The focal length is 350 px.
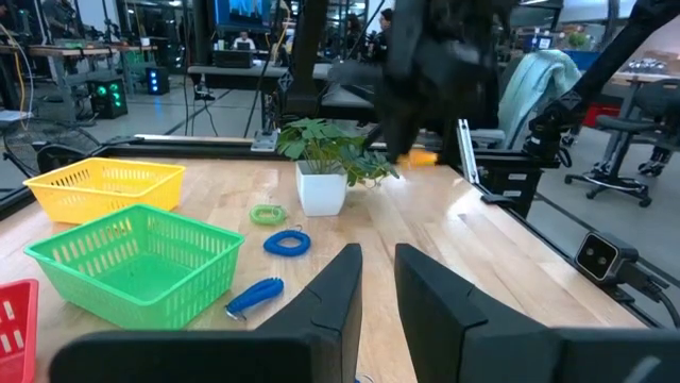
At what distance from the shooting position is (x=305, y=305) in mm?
67

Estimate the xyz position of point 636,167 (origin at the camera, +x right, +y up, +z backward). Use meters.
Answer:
(3.369, 0.312, -3.888)

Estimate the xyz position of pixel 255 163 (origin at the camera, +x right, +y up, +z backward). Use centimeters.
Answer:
(-18.0, 6.5, -71.3)

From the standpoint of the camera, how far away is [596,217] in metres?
2.912

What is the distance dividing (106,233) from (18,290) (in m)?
0.108

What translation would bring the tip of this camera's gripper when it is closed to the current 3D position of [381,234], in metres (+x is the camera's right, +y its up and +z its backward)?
(0.044, -0.035, -0.360)

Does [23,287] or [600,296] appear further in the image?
[600,296]

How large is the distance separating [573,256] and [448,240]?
0.534 ft

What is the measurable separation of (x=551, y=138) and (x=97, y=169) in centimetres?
93.4

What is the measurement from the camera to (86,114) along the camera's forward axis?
4438 mm

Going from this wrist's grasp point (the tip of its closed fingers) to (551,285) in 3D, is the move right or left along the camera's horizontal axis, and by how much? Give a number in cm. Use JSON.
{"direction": "right", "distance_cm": 22.7}

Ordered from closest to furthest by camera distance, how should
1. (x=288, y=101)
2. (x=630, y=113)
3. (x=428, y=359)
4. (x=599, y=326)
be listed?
(x=428, y=359)
(x=599, y=326)
(x=288, y=101)
(x=630, y=113)

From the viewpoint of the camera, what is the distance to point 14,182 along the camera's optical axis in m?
2.585

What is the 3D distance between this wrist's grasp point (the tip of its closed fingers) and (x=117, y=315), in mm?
267

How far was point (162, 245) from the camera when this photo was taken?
0.378 m

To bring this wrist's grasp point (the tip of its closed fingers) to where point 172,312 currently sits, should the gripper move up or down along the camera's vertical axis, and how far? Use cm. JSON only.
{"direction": "down", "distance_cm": 7.4}

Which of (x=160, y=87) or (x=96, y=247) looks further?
(x=160, y=87)

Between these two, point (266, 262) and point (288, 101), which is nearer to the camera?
point (266, 262)

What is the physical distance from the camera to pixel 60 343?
27.7 centimetres

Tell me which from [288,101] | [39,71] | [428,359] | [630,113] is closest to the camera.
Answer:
[428,359]

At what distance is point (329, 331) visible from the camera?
5.6 cm

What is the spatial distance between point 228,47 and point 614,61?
1086 mm

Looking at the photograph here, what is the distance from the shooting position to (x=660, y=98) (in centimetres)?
299.2

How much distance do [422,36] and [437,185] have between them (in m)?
0.377

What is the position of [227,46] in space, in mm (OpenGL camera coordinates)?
(-393, 508, -1171)

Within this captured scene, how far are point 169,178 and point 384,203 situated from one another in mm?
323

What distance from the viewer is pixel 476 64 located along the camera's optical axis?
31.3 centimetres
